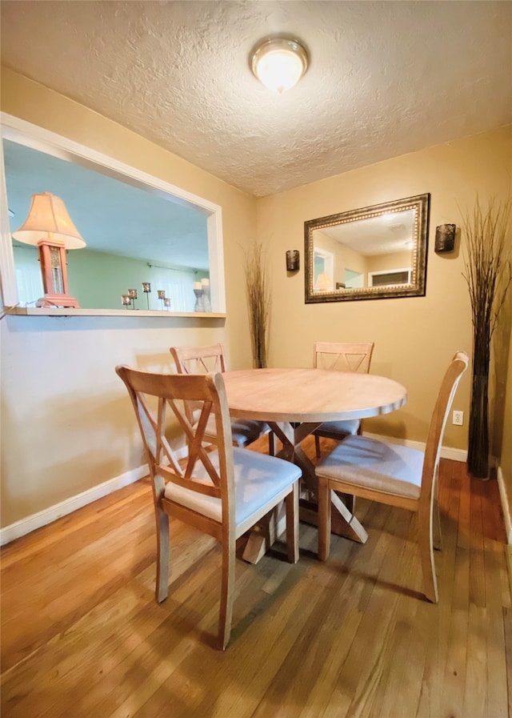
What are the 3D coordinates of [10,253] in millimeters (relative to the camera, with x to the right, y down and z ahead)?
(-1194, -514, 1407)

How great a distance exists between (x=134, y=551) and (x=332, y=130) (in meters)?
2.67

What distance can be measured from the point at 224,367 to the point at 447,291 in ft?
5.68

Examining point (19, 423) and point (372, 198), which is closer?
point (19, 423)

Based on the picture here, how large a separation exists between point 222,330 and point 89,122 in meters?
1.61

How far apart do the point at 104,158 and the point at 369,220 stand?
1.92 meters

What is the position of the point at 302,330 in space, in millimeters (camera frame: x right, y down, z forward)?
(454, -272, 2805)

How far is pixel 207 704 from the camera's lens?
0.81 meters

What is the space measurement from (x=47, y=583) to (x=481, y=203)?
3.22 meters

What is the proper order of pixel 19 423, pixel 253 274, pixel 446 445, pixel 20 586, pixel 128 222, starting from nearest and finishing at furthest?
pixel 20 586, pixel 19 423, pixel 446 445, pixel 253 274, pixel 128 222

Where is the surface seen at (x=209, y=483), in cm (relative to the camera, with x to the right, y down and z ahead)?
(-15, 41, 94)

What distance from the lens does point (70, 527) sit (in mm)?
1568

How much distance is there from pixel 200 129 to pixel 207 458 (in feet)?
6.60

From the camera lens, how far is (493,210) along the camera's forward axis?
192 centimetres

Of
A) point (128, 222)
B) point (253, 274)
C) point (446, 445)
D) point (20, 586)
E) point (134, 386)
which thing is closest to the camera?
point (134, 386)

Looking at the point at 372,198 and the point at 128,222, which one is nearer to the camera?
the point at 372,198

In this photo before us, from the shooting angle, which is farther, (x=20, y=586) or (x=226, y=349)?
(x=226, y=349)

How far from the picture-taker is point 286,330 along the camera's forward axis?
2.89 metres

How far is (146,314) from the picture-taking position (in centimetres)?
198

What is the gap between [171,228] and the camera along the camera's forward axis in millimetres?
3863

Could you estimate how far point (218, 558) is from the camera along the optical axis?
1330 mm

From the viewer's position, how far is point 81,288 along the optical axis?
505cm

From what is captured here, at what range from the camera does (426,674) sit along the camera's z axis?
87 cm
